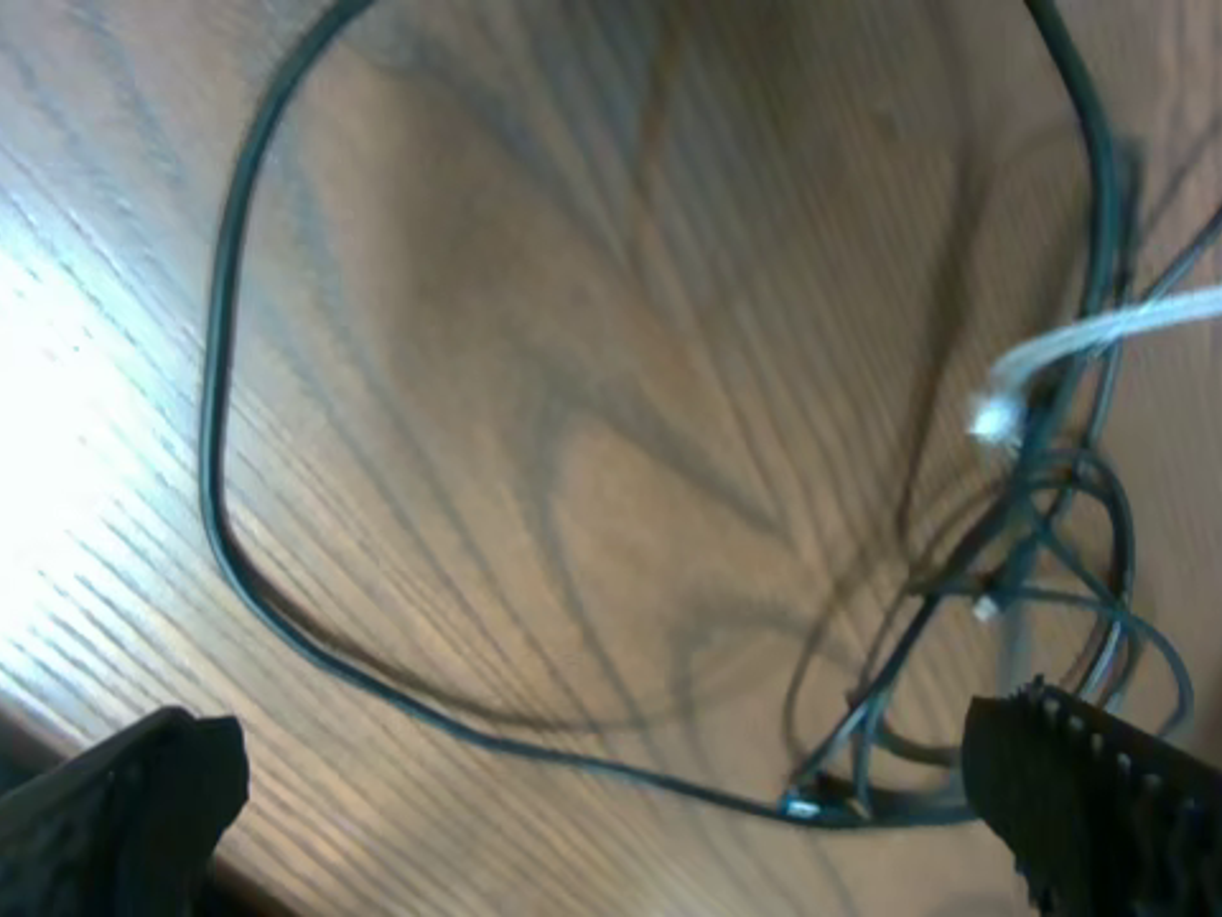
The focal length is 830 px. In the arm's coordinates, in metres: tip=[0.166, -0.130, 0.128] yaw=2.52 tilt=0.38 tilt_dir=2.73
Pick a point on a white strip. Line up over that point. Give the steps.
White strip: pixel (1207, 304)
Where the gripper would land: (391, 403)
Error right in the picture ≈ 0.301 m
Error up in the picture ≈ 0.009 m
Picture right, in the arm's axes = (cos(yaw), sin(yaw)) = (cos(2.52), sin(2.52)) = (-0.813, 0.582)
Picture up, in the arm's axes = (-sin(yaw), cos(yaw)) = (-0.582, -0.813)
Move = error right * picture right + error up * picture up = 0.301 * (-0.813, 0.582) + 0.009 * (-0.582, -0.813) = (-0.250, 0.168) m
Target = tip + move = (0.166, -0.130) + (-0.250, 0.168) = (-0.084, 0.038) m
Length of the move = sqrt((-0.250)^2 + 0.168^2) = 0.301 m
Already lined up (within 0.02 m)? 0.301 >= 0.02, so no
